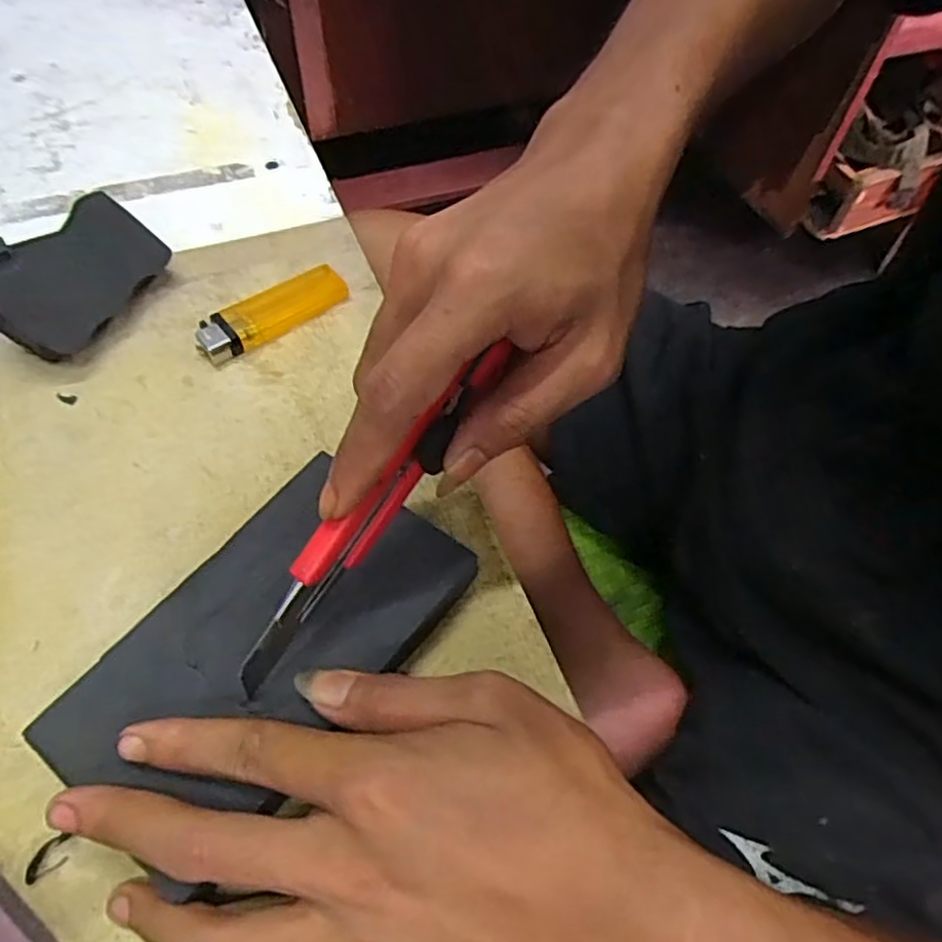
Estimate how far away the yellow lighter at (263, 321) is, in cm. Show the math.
Endpoints: (197, 347), (345, 281)
True size: about 8.4 cm
Size in pixels = sqrt((345 - 197)^2 + (347 - 281)^2) = 162 px
Focal length: about 680 px
Distance from the camera = focal length * true size / size in pixels = 680 * 8.4 / 162 = 35.3 cm
